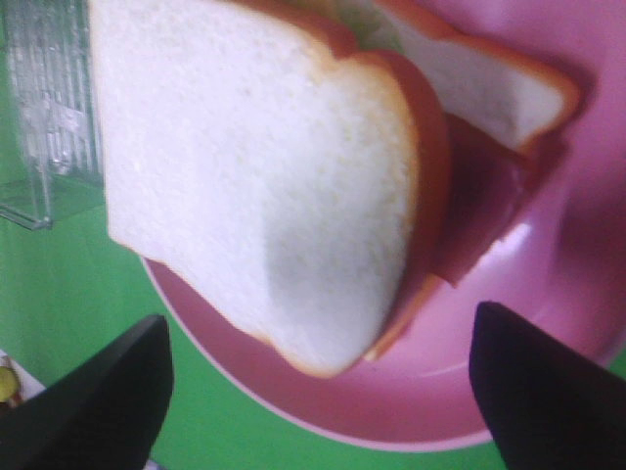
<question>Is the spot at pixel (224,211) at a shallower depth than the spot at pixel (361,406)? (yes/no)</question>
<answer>yes</answer>
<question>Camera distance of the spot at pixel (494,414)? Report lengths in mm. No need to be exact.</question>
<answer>107</answer>
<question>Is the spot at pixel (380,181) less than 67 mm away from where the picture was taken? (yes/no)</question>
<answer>no</answer>
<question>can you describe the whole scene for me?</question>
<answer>a big slice of white bread with a brown crust leans over more bread and something reddish in a round pink dish, all on a green surface. there's a clear plastic-looking object at the upper left and a small bit of something yellowish at the lower left edge. two blurry black gripper fingers poke in from the bottom corners.</answer>
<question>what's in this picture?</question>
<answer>it's a close-up of white sliced bread, looking like a sandwich, on a pink plate or bowl over a green surface, with two dark gripper fingers at the bottom.</answer>
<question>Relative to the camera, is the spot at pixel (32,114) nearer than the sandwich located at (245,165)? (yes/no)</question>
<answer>no</answer>
